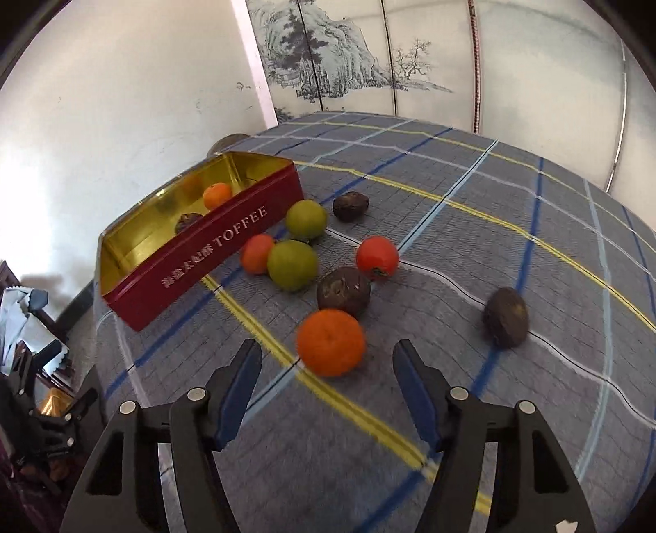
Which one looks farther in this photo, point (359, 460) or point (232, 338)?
point (232, 338)

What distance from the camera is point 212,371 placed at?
0.499ft

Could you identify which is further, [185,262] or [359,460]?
[185,262]

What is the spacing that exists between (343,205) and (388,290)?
0.09 m

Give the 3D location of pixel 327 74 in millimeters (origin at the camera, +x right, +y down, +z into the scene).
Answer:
(7, -1107, 1031)

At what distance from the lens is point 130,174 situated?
1.13 metres

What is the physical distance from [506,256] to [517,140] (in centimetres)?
69.5

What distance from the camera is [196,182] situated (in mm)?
323

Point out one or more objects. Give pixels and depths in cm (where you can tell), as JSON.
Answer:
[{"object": "orange", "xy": [330, 342], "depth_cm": 12.4}, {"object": "plaid cloth", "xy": [472, 254], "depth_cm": 18.3}, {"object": "red tin", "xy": [197, 263], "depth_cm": 20.8}, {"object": "dark fruit", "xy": [187, 222]}]

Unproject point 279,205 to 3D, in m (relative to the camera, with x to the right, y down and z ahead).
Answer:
(-0.048, -0.076, 0.249)

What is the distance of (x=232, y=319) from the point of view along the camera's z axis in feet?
0.59

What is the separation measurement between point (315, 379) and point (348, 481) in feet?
0.21

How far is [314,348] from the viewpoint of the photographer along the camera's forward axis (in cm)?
12.5

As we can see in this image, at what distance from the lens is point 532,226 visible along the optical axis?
0.635 feet

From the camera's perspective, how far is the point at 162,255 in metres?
0.18

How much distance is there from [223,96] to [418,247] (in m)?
1.80

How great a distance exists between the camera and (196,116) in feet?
4.05

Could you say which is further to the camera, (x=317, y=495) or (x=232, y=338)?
(x=232, y=338)
